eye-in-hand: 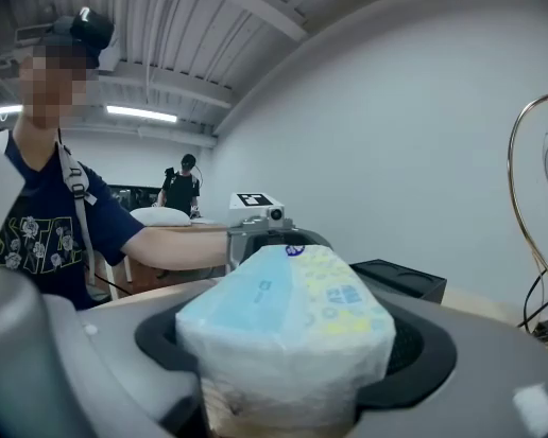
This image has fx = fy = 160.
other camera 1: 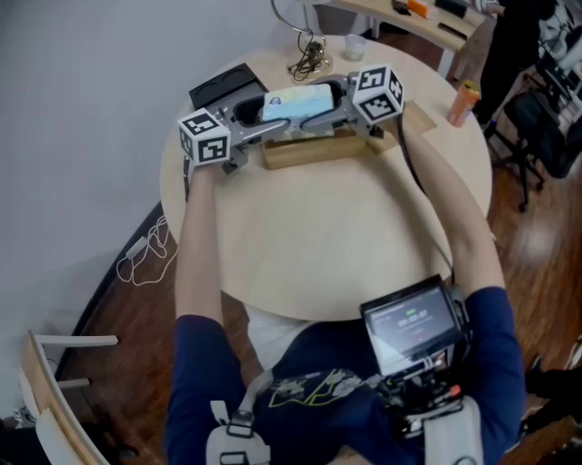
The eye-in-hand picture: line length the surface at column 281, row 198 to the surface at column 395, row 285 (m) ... 1.28
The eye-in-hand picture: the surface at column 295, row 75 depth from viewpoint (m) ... 1.25
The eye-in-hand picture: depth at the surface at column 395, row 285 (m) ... 0.27
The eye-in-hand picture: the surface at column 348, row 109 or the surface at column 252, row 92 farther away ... surface at column 252, row 92
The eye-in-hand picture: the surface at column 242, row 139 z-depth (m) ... 2.14
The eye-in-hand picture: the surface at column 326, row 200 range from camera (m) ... 1.10
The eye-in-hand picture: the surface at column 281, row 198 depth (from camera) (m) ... 1.50
